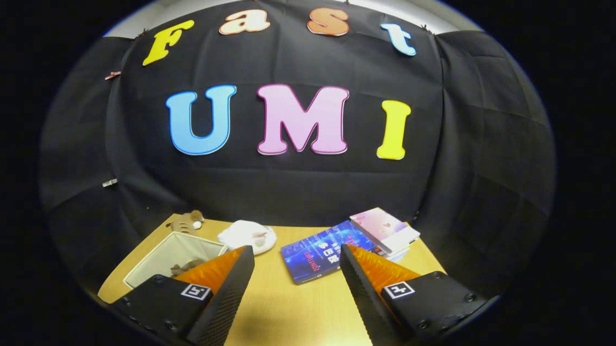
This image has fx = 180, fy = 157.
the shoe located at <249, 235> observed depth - 49.1 centimeters
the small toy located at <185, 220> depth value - 60.3 centimeters
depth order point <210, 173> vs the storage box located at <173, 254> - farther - point <210, 173>
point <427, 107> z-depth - 73.7 centimeters
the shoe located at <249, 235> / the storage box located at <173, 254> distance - 25.0 centimeters
